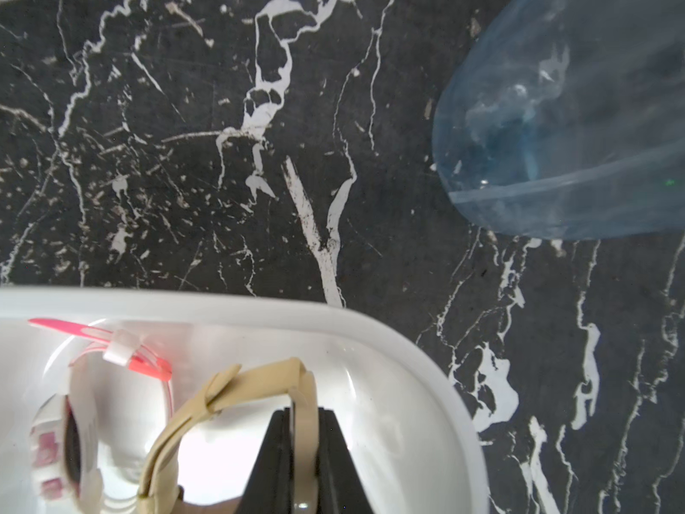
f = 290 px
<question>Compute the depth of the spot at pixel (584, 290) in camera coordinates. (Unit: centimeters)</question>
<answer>17.2 centimeters.</answer>
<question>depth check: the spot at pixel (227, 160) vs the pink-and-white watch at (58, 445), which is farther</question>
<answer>The spot at pixel (227, 160).</answer>
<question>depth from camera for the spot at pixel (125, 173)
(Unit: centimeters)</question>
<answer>11.3 centimeters.</answer>
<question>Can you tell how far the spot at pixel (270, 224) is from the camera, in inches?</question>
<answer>5.1 inches.</answer>
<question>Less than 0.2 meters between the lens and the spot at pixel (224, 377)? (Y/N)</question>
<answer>Y.</answer>
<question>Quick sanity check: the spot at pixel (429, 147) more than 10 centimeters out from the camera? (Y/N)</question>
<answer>Y.</answer>
